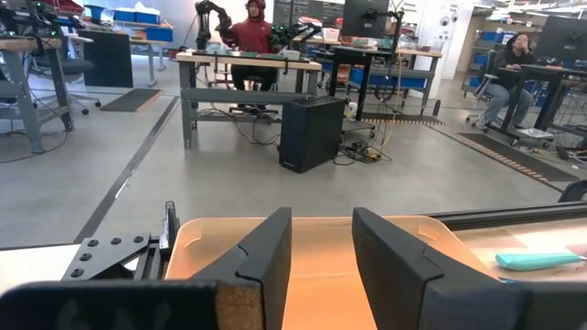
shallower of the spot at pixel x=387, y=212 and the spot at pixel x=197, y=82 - The spot at pixel x=387, y=212.
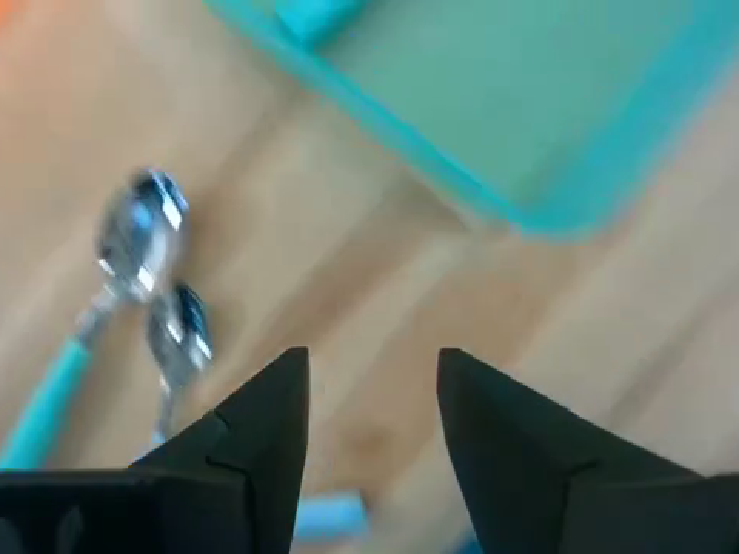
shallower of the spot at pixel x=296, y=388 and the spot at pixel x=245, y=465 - The spot at pixel x=245, y=465.
